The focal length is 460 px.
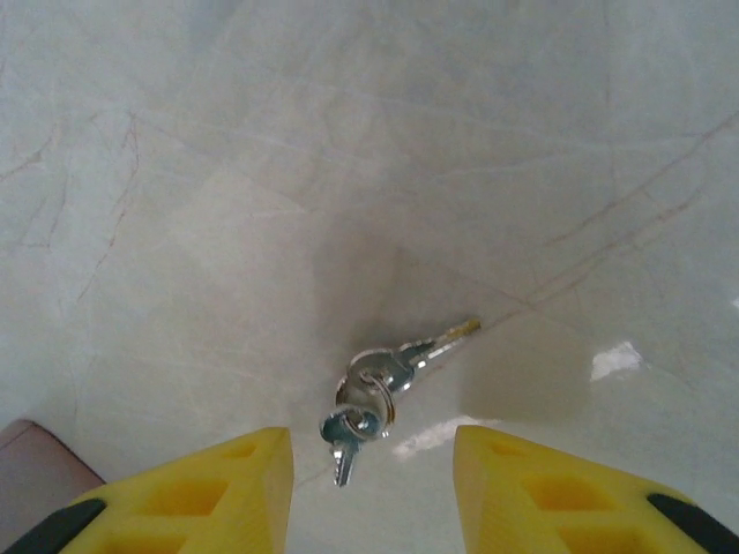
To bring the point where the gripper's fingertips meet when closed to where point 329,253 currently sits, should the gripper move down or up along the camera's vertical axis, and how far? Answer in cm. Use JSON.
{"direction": "up", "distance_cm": 4.0}

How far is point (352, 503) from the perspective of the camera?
12.1 centimetres

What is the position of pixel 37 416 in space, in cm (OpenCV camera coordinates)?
(-10.3, 4.3, 14.2)

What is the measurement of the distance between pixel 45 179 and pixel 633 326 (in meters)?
0.125

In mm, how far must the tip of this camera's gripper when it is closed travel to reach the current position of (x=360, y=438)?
8

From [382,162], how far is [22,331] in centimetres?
11.5

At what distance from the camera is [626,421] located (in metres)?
0.089

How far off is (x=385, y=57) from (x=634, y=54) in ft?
0.119

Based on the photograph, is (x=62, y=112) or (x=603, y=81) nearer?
(x=603, y=81)

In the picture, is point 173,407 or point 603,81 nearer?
point 603,81

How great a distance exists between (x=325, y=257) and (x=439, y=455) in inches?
2.13

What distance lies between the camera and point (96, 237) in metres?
0.104

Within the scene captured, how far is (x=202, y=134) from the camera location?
3.40 inches

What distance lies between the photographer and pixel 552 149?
0.236ft

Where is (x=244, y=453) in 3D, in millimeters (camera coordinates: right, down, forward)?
(-21, 31, 81)

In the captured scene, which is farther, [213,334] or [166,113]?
[213,334]

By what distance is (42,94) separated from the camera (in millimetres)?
92

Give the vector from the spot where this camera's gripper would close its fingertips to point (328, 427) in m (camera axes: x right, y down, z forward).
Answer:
(-0.010, -0.001, 0.010)

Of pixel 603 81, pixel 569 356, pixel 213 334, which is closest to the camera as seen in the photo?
pixel 603 81

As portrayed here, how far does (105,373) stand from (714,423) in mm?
143

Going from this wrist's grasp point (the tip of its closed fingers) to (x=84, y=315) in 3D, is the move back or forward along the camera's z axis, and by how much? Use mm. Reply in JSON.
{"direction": "forward", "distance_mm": 24}

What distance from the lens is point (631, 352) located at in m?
0.083

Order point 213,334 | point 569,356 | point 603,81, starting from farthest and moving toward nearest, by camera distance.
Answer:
point 213,334 > point 569,356 > point 603,81

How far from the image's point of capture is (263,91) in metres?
0.080

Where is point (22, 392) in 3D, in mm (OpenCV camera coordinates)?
(-105, 35, 139)

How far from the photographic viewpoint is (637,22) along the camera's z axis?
6.2cm
